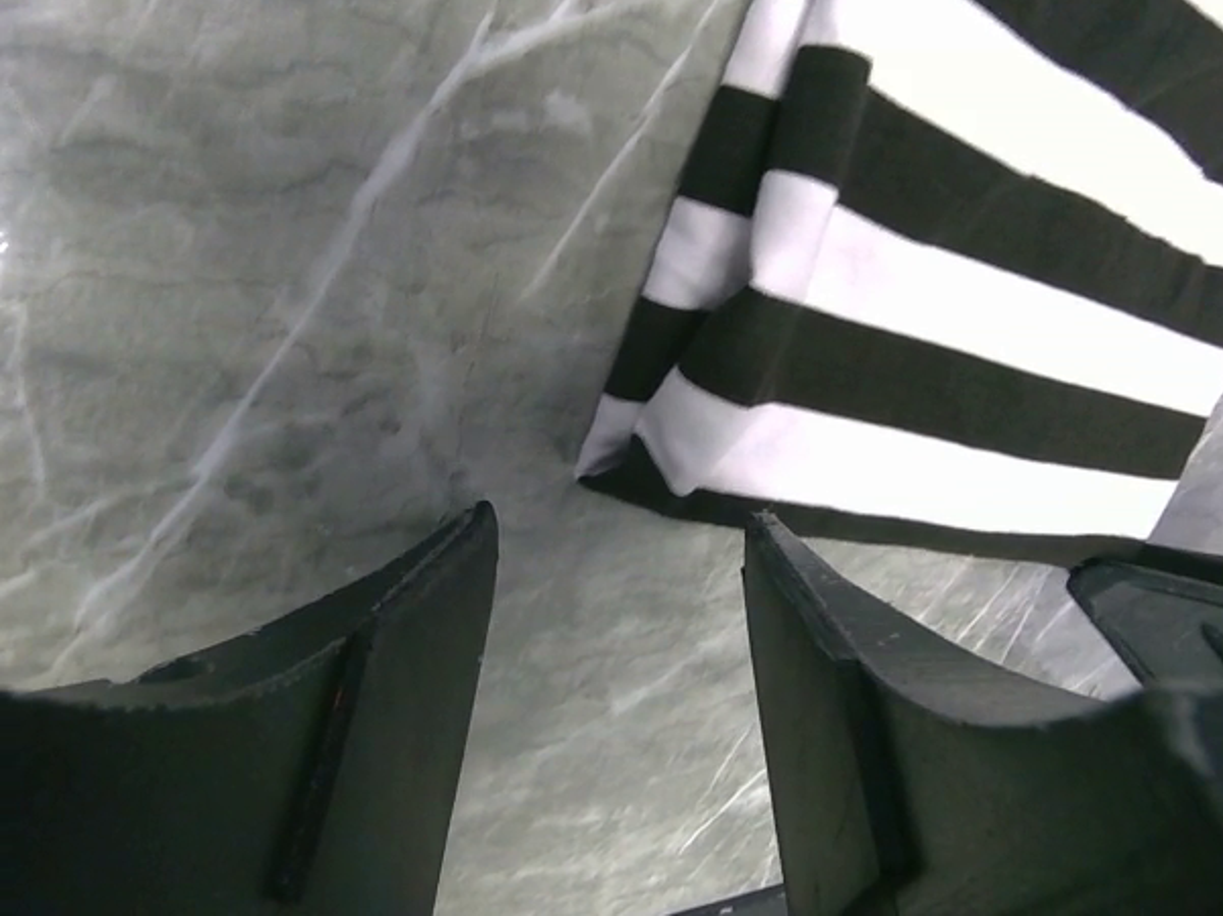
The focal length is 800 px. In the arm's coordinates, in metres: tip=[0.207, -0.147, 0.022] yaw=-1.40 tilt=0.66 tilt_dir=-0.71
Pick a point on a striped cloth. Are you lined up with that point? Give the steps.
Striped cloth: at (983, 233)
Where the gripper would land if lowered straight down: (587, 496)
Offset right in the image ≈ 0.085 m
Offset up in the image ≈ 0.046 m
Image right, in the arm's axes = (cos(yaw), sin(yaw)) = (cos(-1.40), sin(-1.40)) = (0.170, -0.985)
Image up, in the arm's axes = (-sin(yaw), cos(yaw)) = (0.985, 0.170)
Move = offset right × image right + offset up × image up = 0.085 × (0.170, -0.985) + 0.046 × (0.985, 0.170) = (0.060, -0.076) m
Goal = tip + move = (0.207, -0.147) + (0.060, -0.076) = (0.267, -0.223) m
Length of the move = √(0.060² + (-0.076)²) = 0.097 m
Lined up (within 0.02 m)? 0.097 ≥ 0.02, so no
